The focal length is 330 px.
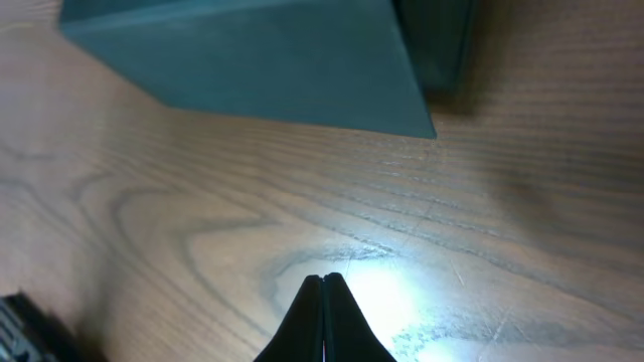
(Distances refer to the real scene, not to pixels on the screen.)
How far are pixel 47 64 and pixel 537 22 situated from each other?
548 millimetres

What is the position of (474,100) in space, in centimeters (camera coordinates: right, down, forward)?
(7.3, -3.8, 15.3)

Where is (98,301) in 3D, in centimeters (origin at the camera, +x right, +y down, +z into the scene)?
(-23.1, 12.8, 33.8)

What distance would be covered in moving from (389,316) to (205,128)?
18.8 cm

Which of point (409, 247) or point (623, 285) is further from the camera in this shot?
point (409, 247)

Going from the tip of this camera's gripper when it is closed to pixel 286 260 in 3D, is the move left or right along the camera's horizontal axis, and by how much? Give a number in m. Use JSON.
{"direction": "left", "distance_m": 0.021}

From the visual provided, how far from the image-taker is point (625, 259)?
0.123 m

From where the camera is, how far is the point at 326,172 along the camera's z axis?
19.5cm

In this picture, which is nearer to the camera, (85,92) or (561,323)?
(561,323)

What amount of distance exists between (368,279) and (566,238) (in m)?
0.092

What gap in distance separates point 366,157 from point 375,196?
0.022m

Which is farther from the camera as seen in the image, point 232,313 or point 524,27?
point 232,313

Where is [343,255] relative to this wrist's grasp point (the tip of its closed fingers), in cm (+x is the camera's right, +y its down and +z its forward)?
(1.4, 0.9, 9.2)

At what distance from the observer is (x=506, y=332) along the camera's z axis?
0.142 meters

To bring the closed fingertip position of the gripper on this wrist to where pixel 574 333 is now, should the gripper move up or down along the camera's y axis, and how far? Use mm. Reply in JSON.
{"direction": "down", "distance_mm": 27}

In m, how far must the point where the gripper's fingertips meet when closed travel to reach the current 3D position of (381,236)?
0.088

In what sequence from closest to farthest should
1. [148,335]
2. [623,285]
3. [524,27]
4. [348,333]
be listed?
[348,333], [623,285], [524,27], [148,335]

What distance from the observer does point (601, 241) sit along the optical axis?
0.415 feet

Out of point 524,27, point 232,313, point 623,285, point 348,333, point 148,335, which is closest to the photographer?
point 348,333

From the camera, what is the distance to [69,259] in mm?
376

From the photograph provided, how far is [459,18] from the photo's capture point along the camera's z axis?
0.150 meters

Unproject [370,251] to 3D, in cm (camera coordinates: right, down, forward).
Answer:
(2.8, 4.0, 17.8)

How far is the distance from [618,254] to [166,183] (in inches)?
11.46

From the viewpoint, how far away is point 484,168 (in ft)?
0.491

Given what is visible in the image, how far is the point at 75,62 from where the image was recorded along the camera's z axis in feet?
1.264

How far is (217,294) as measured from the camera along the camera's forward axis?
0.241 m
